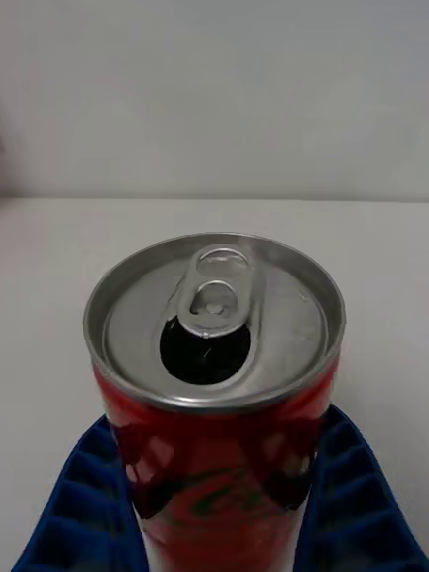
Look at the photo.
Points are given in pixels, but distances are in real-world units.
A straight line from point 404,505 to point 399,394 would be 0.049 m long.
The real-world distance between point 147,43 and point 102,225 is approximately 0.134 m.
Between point 399,394 and point 102,225, the one that lies farther from the camera is point 102,225.
Between point 145,123 and point 47,230, the distance is 0.113 m.
